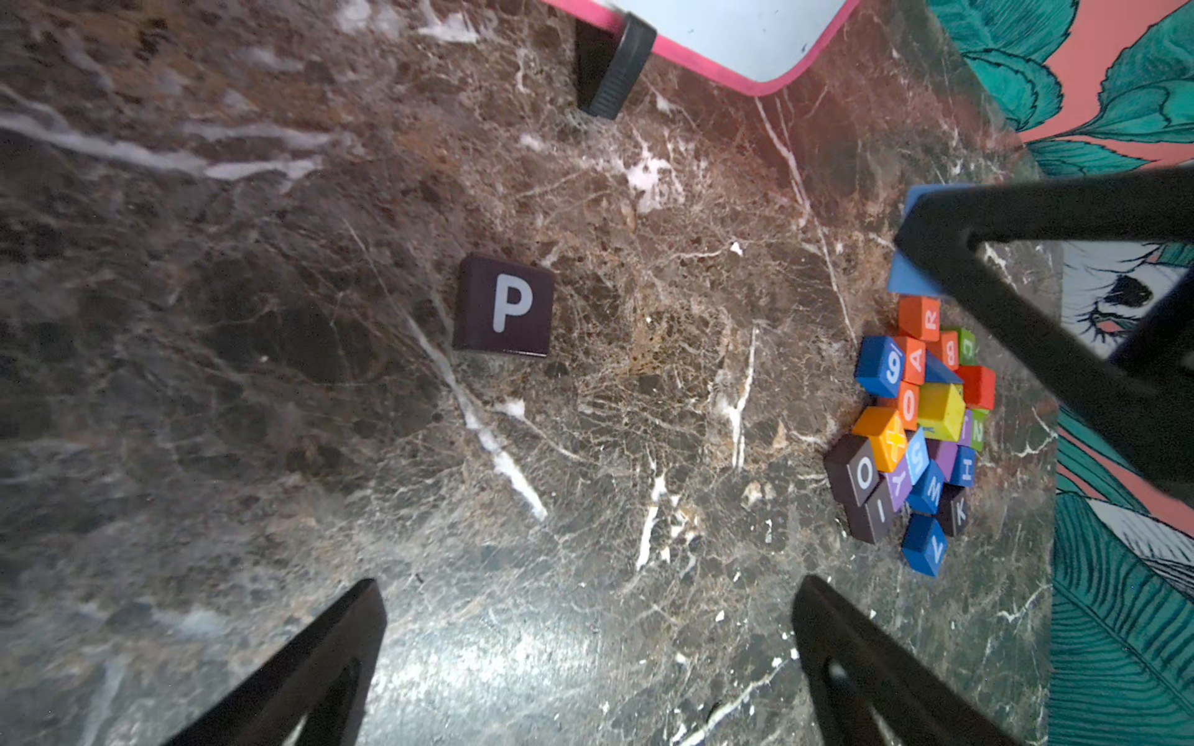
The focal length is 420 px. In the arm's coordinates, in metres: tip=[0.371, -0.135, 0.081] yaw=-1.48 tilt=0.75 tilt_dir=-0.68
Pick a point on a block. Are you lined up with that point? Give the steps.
Block: pixel (915, 362)
Where the gripper would land if lowered vertically: (487, 521)
Gap right in the image: about 0.303 m
Gap up in the image: about 0.059 m
Image right, in the arm's axes = (cos(yaw), sin(yaw)) = (cos(-1.48), sin(-1.48)) = (0.091, -0.996)
Image up, in the arm's axes = (-sin(yaw), cos(yaw)) = (0.996, 0.091)
Move = gap right * image right + gap up * image up = 0.303 * (0.091, -0.996) + 0.059 * (0.996, 0.091) = (0.086, -0.296) m
Goal = tip + move = (0.371, -0.135) + (0.086, -0.296) = (0.457, -0.431) m
Distance to move = sqrt(0.086^2 + (-0.296)^2) = 0.308 m
Lined up (within 0.02 m)? 0.308 >= 0.02, so no
